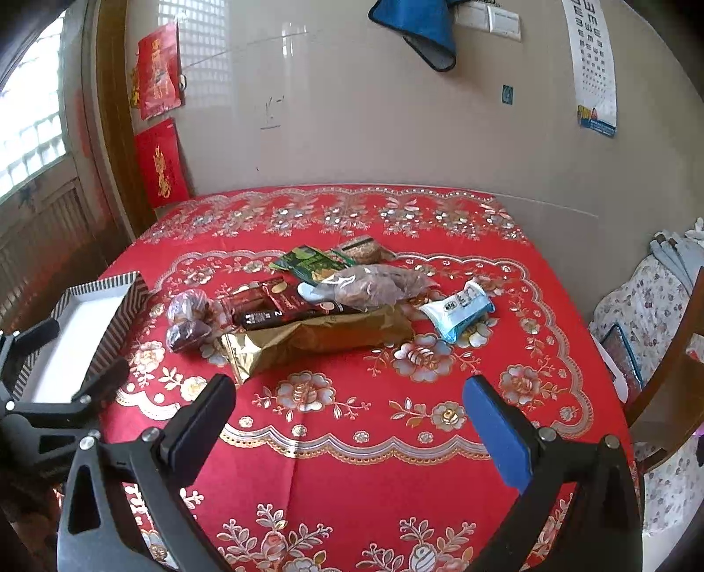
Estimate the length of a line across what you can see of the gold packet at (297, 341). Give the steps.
Physical size ≈ 16.8 cm
Endpoints: (228, 360), (403, 314)
Size in the image = √((403 − 228)² + (360 − 314)²) = 181 px
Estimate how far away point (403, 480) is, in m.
0.164
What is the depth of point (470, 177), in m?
0.567
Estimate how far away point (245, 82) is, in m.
0.454
